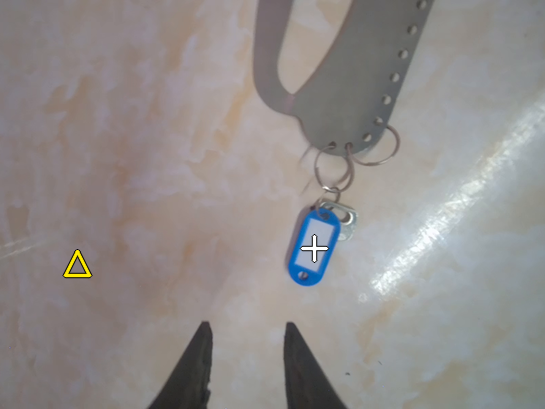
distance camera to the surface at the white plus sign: 14.7 cm.
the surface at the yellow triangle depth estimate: 17.9 cm.
